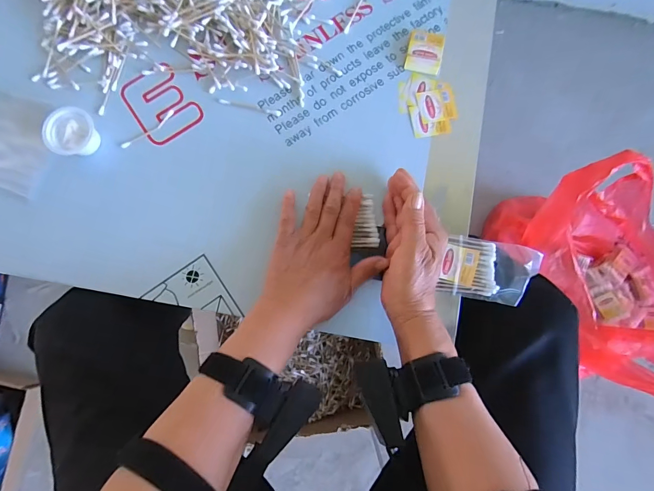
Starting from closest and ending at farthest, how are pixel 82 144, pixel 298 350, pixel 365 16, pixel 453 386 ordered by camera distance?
pixel 453 386 < pixel 82 144 < pixel 365 16 < pixel 298 350

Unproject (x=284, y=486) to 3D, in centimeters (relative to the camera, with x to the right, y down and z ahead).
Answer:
(-9.2, 52.5, 78.1)

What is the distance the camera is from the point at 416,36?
0.425 m

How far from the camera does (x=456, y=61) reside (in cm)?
43.5

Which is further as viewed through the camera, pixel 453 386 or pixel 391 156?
pixel 391 156

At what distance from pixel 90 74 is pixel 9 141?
0.120 m

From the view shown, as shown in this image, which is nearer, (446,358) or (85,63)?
(446,358)

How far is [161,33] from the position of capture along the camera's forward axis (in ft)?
1.365

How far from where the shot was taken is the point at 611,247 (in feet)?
2.471

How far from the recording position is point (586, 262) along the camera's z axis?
0.749 m

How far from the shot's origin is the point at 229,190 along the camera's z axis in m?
0.417

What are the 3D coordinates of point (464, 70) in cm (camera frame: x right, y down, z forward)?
(16.6, -21.2, 43.3)

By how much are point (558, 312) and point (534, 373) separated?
7.3 centimetres

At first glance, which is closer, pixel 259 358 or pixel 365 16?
pixel 259 358

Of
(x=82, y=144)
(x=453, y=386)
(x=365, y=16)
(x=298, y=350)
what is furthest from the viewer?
(x=298, y=350)

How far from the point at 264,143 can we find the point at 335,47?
149 mm

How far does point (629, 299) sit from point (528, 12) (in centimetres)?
76.4

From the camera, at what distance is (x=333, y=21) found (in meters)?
0.440

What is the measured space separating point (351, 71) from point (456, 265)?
260 millimetres

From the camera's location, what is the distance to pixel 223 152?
16.47 inches

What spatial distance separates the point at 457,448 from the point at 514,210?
0.657 meters

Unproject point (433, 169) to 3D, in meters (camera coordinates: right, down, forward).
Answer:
(0.123, -0.088, 0.414)

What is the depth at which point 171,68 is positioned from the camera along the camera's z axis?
429 millimetres
